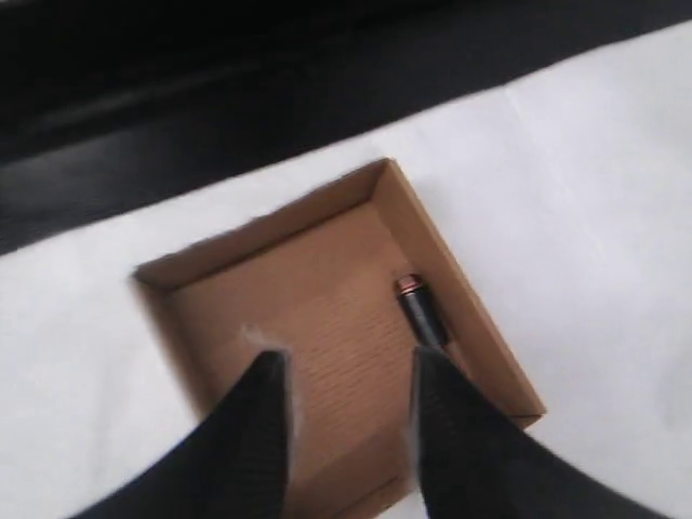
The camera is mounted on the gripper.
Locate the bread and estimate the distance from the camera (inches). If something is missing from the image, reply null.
null
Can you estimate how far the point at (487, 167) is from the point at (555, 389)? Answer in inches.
about 6 inches
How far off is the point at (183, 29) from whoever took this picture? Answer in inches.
about 14 inches
